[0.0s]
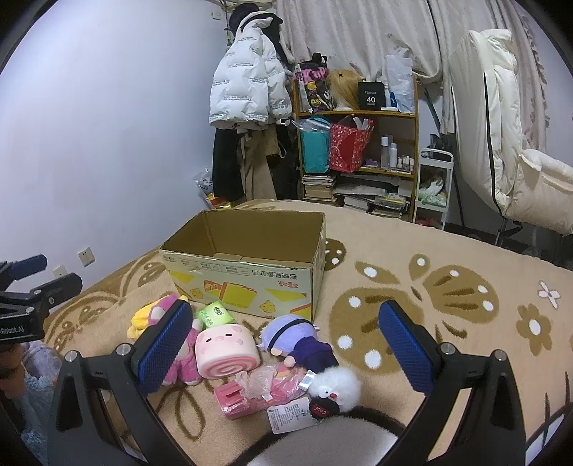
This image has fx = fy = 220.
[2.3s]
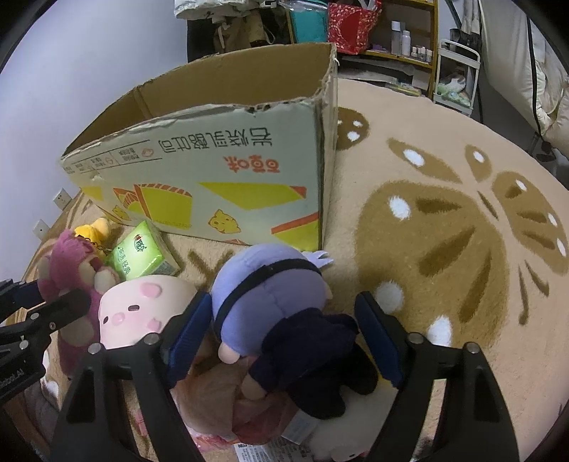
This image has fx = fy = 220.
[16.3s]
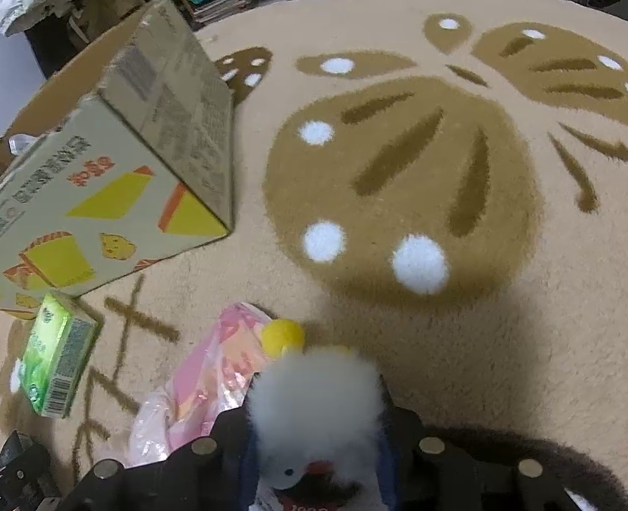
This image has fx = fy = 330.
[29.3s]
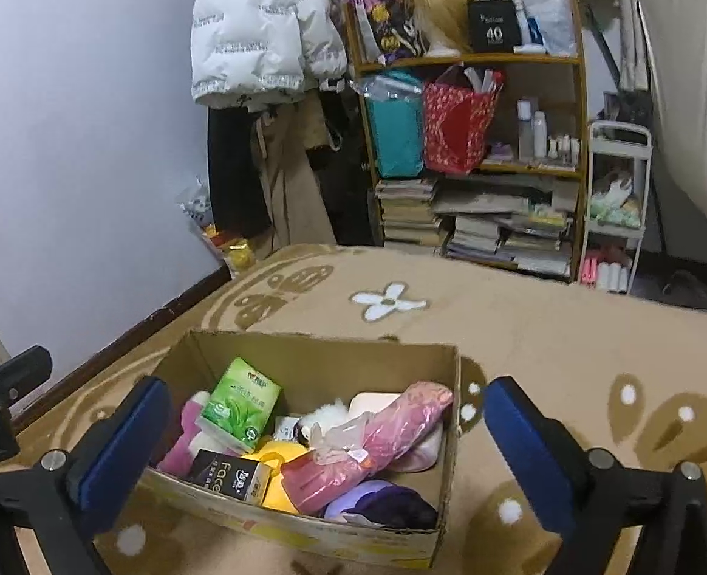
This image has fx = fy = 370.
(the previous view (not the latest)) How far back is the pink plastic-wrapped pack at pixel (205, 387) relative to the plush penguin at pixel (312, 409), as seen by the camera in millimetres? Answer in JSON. {"value_mm": 36}
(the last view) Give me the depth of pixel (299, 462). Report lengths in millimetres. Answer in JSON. {"value_mm": 235}
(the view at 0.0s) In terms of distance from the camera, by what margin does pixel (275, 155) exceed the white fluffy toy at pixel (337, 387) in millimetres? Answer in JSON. {"value_mm": 1140}
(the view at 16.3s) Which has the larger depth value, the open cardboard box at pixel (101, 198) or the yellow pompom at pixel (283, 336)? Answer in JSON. {"value": "open cardboard box"}
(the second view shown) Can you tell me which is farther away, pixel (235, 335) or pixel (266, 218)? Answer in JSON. {"value": "pixel (266, 218)"}
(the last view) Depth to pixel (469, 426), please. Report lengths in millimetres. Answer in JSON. {"value_mm": 326}
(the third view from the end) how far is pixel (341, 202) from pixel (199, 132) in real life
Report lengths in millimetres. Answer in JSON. {"value_mm": 127}
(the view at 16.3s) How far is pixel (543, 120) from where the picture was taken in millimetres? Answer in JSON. {"value_mm": 154}
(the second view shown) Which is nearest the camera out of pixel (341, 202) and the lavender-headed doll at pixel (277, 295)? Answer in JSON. {"value": "lavender-headed doll at pixel (277, 295)"}
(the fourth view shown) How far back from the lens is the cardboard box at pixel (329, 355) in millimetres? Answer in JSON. {"value_mm": 300}
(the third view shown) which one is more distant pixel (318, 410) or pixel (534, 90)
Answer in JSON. {"value": "pixel (534, 90)"}
